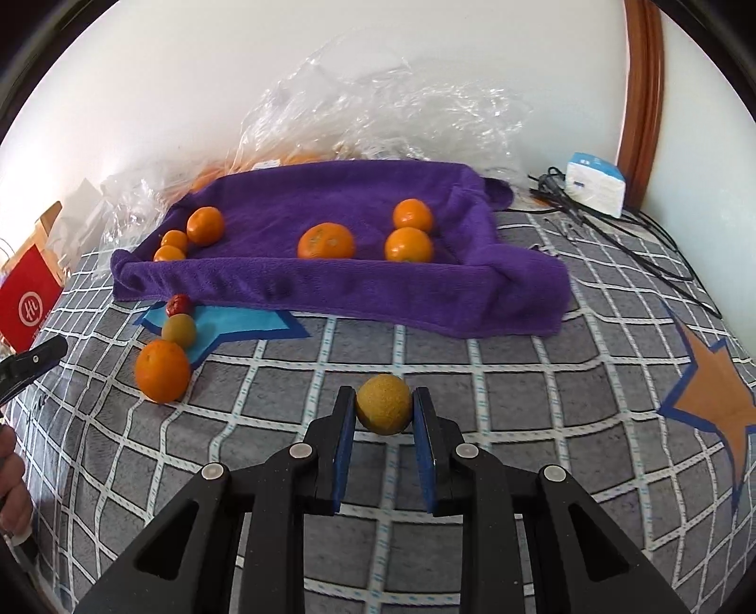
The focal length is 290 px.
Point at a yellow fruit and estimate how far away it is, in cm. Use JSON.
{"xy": [384, 410], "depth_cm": 10.6}
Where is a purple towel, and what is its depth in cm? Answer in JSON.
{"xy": [331, 288], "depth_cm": 17.1}
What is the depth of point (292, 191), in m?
0.318
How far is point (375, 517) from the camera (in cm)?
10.2
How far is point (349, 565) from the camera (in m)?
0.086
